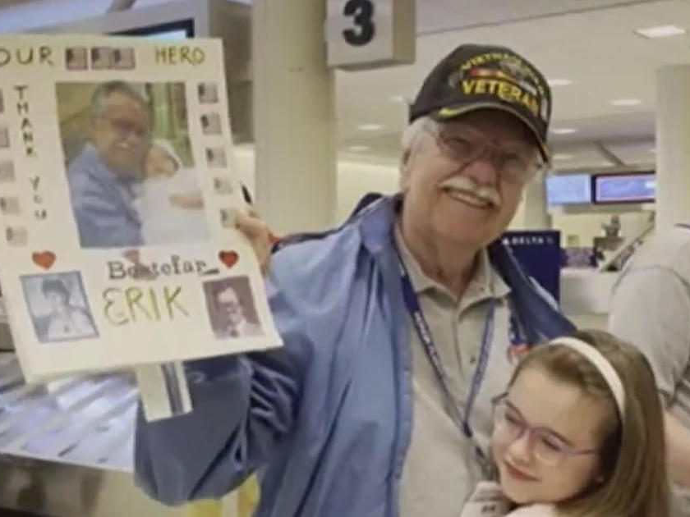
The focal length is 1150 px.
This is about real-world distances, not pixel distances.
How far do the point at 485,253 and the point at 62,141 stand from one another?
69cm

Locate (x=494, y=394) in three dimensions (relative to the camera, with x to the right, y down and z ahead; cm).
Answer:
(20, 18, 153)

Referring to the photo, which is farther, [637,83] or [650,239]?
[637,83]

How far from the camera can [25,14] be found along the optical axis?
28.0 ft

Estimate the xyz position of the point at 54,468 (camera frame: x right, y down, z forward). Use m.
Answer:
(-1.03, 0.74, 4.03)

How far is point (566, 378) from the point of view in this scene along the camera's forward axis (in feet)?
4.78

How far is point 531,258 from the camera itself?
14.9 ft

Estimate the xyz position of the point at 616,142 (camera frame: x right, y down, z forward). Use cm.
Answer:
(426, -182, 1816)

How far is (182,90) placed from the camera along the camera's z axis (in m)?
1.21

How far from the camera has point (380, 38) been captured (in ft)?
15.7

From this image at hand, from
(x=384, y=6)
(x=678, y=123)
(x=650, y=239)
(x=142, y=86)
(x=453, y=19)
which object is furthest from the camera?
(x=678, y=123)

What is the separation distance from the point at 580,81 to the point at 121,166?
10.4 m

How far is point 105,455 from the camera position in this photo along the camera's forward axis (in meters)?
4.13

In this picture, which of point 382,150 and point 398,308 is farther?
point 382,150

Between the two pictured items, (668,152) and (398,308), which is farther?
(668,152)

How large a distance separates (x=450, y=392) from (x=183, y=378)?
42cm

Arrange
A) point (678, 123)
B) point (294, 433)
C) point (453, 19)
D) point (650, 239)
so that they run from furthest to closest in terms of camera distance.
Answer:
point (678, 123), point (453, 19), point (650, 239), point (294, 433)

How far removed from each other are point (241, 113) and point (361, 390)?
3.93 meters

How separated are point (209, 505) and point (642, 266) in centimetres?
186

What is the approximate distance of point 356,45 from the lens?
4804 millimetres

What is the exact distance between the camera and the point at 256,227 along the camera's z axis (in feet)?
4.16

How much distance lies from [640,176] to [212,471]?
15199 mm

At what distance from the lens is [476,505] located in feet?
4.77
